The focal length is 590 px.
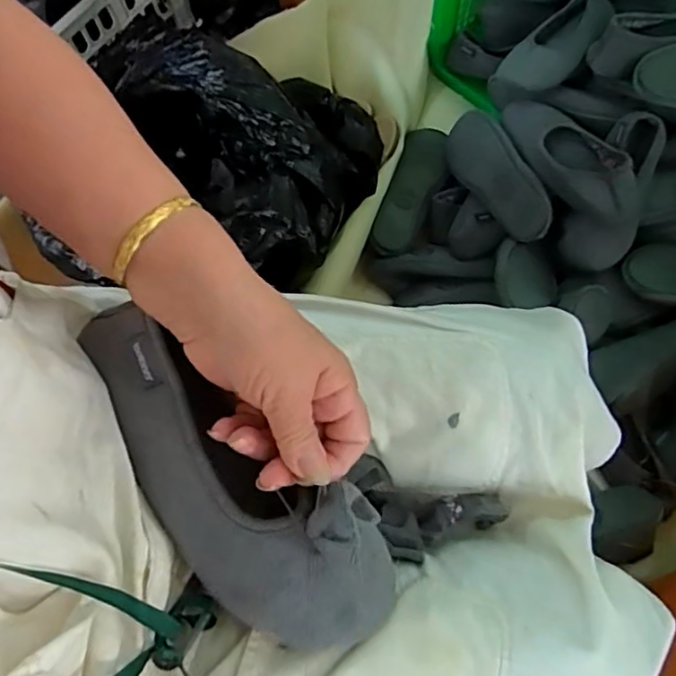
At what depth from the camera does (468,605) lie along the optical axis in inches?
13.92

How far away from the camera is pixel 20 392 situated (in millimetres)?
245

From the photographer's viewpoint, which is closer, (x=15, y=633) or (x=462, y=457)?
(x=15, y=633)

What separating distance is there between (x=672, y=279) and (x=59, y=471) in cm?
77.7

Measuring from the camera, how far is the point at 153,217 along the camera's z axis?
300 mm

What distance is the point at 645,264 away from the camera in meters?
0.796

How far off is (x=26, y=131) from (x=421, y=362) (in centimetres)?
26.5

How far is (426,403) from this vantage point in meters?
0.394

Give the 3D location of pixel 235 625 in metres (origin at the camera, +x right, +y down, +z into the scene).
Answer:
(-0.061, 0.170, 0.364)

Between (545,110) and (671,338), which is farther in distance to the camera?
(545,110)

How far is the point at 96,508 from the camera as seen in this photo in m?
0.310

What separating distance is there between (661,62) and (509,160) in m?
0.241

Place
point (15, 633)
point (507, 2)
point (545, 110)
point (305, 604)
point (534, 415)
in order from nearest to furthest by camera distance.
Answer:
point (15, 633) < point (305, 604) < point (534, 415) < point (545, 110) < point (507, 2)

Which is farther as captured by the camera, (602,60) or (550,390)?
(602,60)

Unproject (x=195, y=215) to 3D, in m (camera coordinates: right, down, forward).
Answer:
(-0.074, -0.064, 0.309)

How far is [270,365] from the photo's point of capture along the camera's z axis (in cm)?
28.8

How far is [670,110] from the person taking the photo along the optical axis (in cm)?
79.2

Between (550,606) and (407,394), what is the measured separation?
0.150 meters

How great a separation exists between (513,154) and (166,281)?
66.4 centimetres

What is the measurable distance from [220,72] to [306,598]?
0.543 m

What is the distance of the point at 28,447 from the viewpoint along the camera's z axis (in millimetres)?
254

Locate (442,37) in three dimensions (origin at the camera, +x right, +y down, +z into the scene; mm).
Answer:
(178, -512, 978)

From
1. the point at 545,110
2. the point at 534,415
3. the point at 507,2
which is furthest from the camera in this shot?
the point at 507,2
